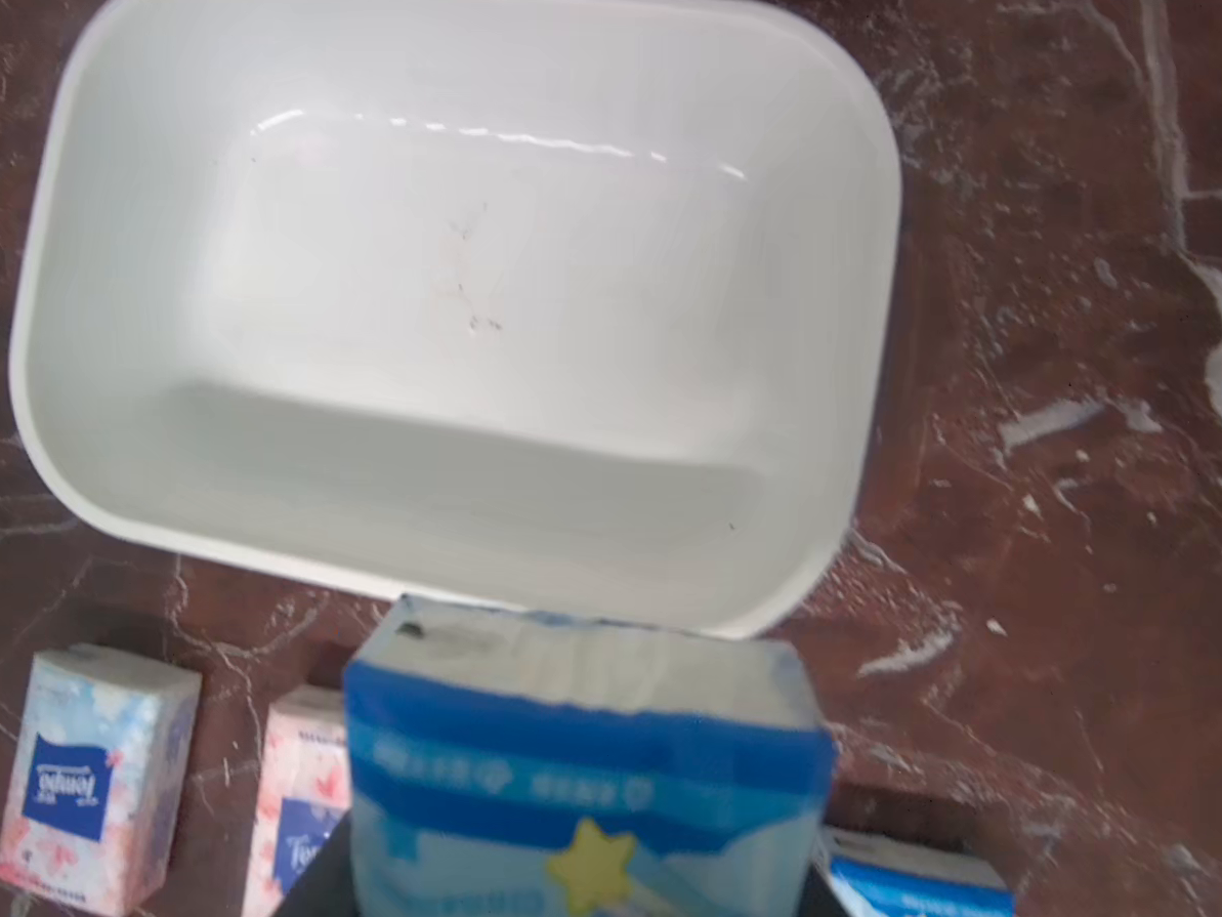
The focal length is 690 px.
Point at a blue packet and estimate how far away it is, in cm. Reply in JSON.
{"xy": [593, 772], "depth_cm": 6.5}
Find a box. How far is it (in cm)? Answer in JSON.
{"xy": [928, 904], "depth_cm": 20.6}
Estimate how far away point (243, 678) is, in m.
0.262
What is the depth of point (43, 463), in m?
0.205
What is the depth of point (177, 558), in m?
0.268
